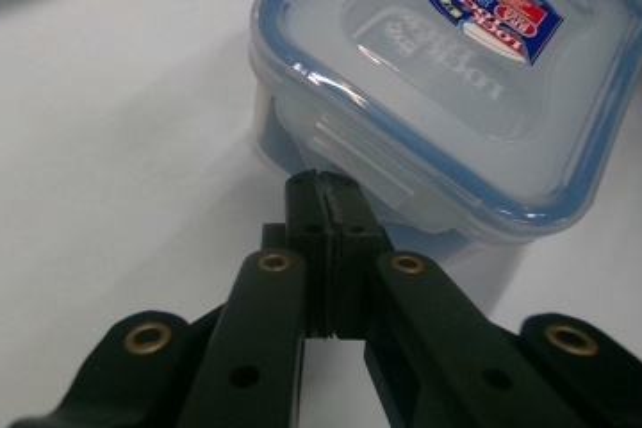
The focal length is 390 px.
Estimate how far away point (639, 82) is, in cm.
19.8
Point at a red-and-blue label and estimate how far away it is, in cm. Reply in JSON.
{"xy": [514, 25], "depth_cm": 11.3}
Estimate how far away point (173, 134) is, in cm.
13.2
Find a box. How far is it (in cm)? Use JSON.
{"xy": [448, 98], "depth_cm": 9.9}
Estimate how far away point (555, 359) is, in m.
0.055
